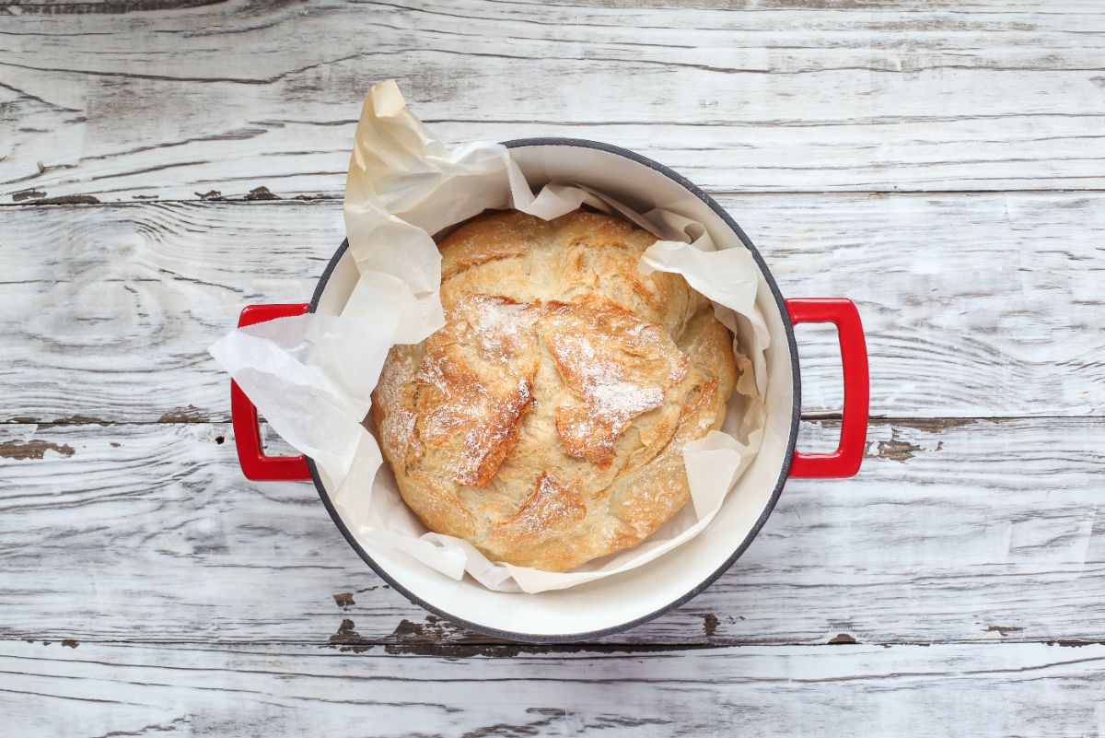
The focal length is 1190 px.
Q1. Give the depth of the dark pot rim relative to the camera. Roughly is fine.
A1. 605 millimeters

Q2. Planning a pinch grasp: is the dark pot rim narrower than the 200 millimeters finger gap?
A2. no

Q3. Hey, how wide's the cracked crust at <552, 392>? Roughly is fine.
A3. 193 millimeters

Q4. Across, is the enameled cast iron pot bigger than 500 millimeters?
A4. no

